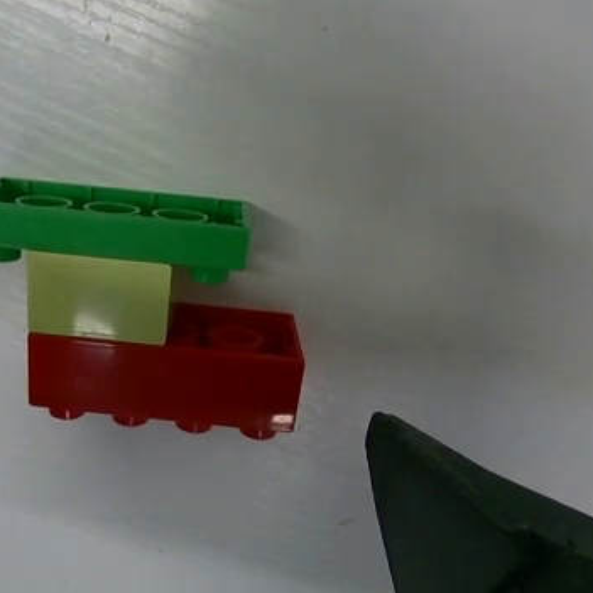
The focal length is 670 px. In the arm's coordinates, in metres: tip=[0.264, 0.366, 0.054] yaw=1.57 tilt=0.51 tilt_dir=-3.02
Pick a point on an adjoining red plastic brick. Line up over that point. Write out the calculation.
Adjoining red plastic brick: pixel (228, 367)
Going straight down, the gripper lands at: (178, 414)
Gap right in the image ≈ 0.011 m
Gap up in the image ≈ 0.012 m
Image right, in the arm's axes = (cos(yaw), sin(yaw)) = (cos(1.57), sin(1.57)) = (0.001, 1.000)
Image up, in the arm's axes = (-sin(yaw), cos(yaw)) = (-1.000, 0.001)
Move = gap right · image right + gap up · image up = 0.011 · (0.001, 1.000) + 0.012 · (-1.000, 0.001) = (-0.012, 0.011) m
Goal = tip + move = (0.264, 0.366) + (-0.012, 0.011) = (0.252, 0.377) m
Distance to move = √((-0.012)² + 0.011²) = 0.016 m
Already lined up (within 0.02 m)? 0.016 < 0.02, so yes
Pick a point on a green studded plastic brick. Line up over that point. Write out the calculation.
Green studded plastic brick: pixel (14, 215)
Going straight down, the gripper lands at: (178, 414)
Gap right in the image ≈ -0.034 m
Gap up in the image ≈ 0.047 m
Image right, in the arm's axes = (cos(yaw), sin(yaw)) = (cos(1.57), sin(1.57)) = (0.001, 1.000)
Image up, in the arm's axes = (-sin(yaw), cos(yaw)) = (-1.000, 0.001)
Move = gap right · image right + gap up · image up = -0.034 · (0.001, 1.000) + 0.047 · (-1.000, 0.001) = (-0.047, -0.034) m
Goal = tip + move = (0.264, 0.366) + (-0.047, -0.034) = (0.217, 0.332) m
Distance to move = √((-0.047)² + (-0.034)²) = 0.058 m
Already lined up (within 0.02 m)? 0.058 ≥ 0.02, so no
